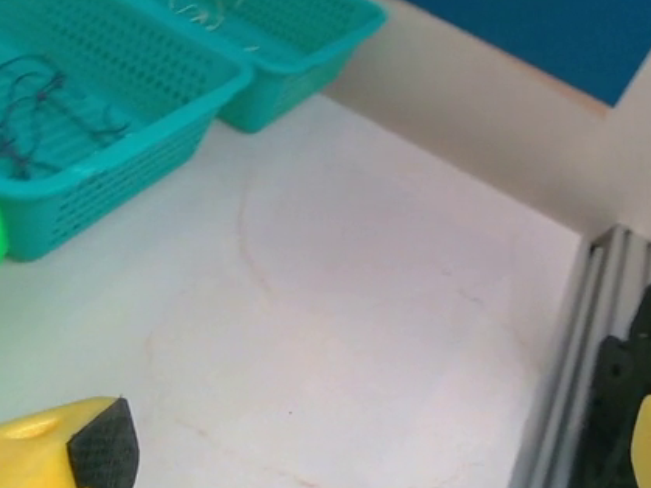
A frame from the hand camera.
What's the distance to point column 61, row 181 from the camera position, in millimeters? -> 377 mm
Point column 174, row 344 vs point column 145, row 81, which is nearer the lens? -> point column 174, row 344
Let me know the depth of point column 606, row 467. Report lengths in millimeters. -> 442 mm
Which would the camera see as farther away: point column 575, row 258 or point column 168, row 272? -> point column 575, row 258
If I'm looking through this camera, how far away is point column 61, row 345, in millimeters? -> 419 mm
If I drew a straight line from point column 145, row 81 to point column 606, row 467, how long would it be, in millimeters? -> 513 mm
